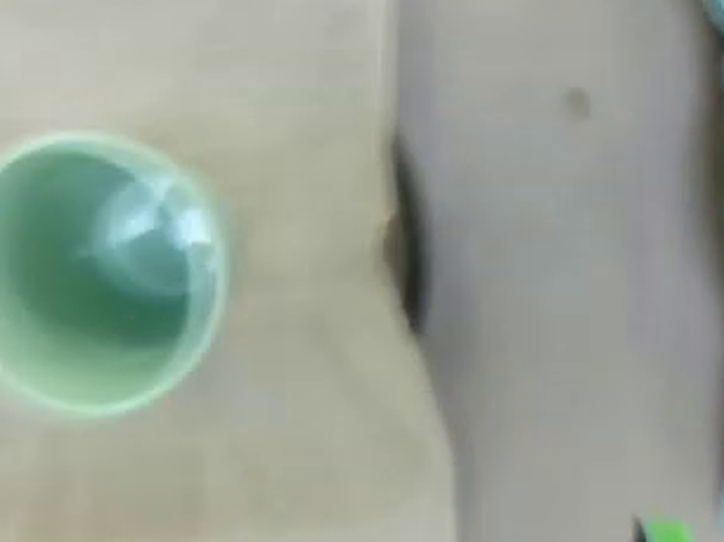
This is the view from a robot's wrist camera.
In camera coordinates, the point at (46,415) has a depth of 0.41 m.
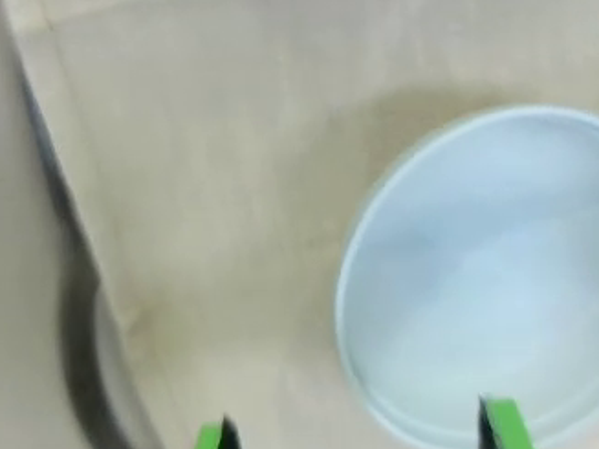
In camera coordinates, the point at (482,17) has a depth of 0.22 m.
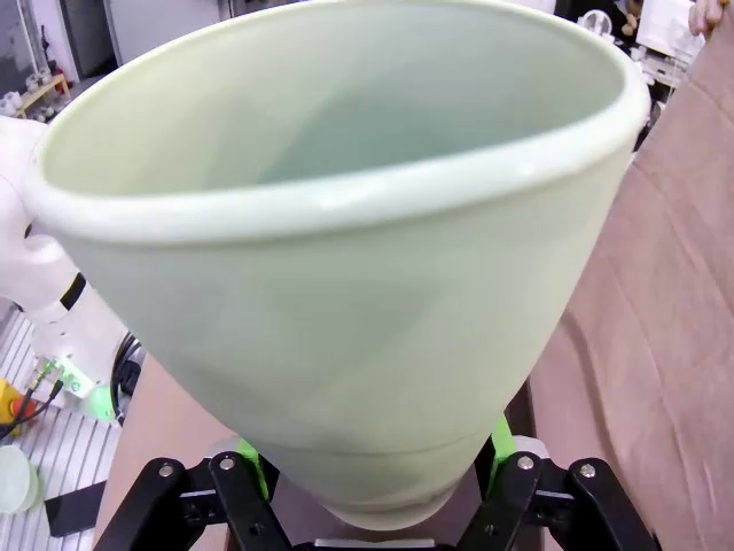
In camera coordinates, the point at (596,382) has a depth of 0.43 m.
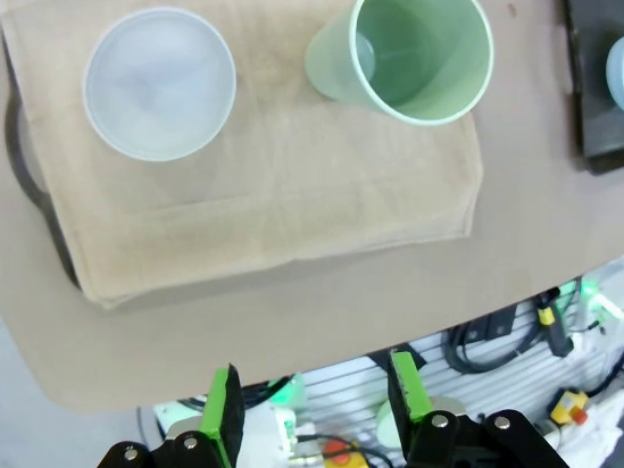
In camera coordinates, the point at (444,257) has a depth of 0.47 m.
